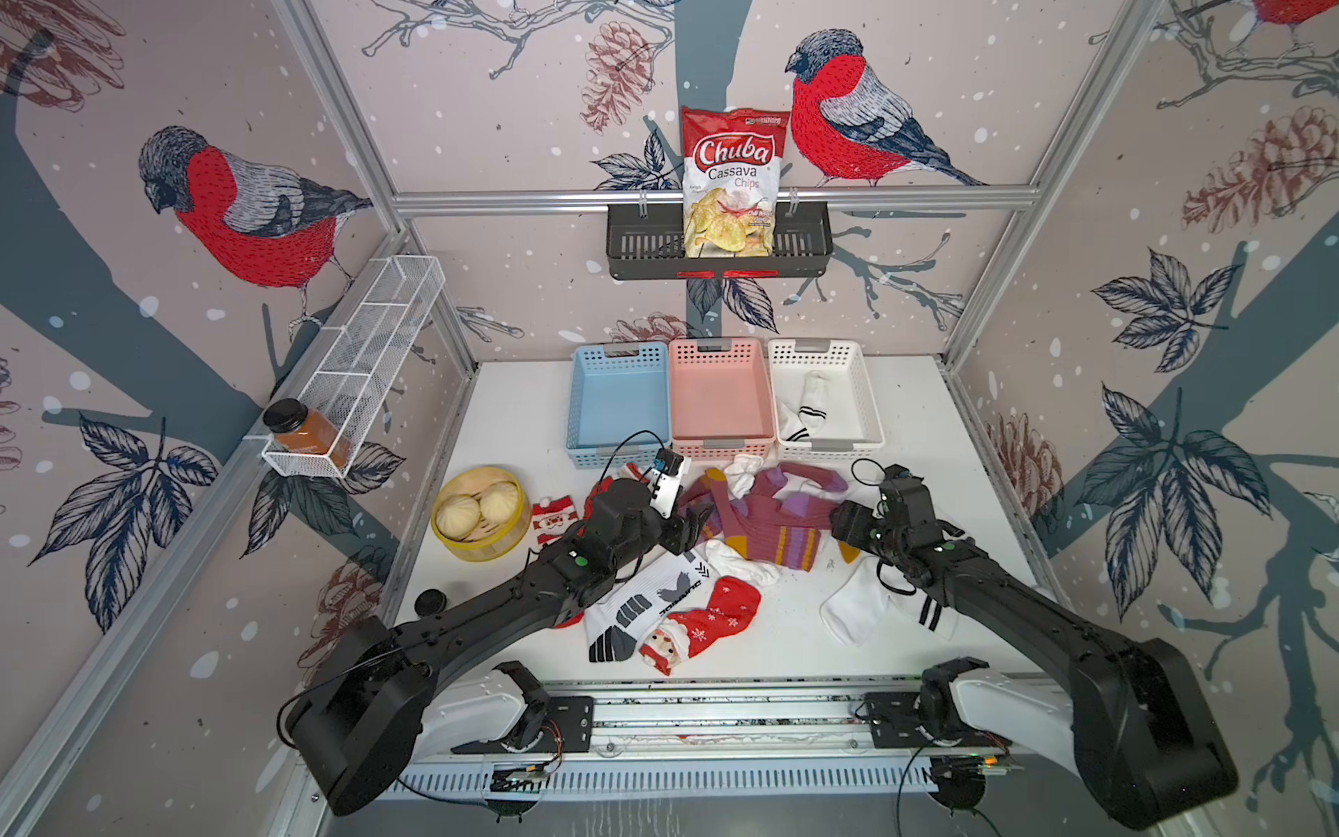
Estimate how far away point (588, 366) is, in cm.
118.1
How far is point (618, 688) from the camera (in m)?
0.80
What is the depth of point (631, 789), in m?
0.70
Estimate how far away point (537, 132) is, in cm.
89.3
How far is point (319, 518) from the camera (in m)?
0.79
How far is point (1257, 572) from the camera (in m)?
0.61
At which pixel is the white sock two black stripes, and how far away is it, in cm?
(814, 409), 110.2 cm
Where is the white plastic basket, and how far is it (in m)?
(824, 395), 1.145 m
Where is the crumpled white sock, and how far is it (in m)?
(744, 469), 1.013 m
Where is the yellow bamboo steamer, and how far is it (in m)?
(479, 515), 0.917 m
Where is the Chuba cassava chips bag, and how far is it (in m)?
(734, 158), 0.864 m
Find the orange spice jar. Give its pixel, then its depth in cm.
(296, 430), 60.6 cm
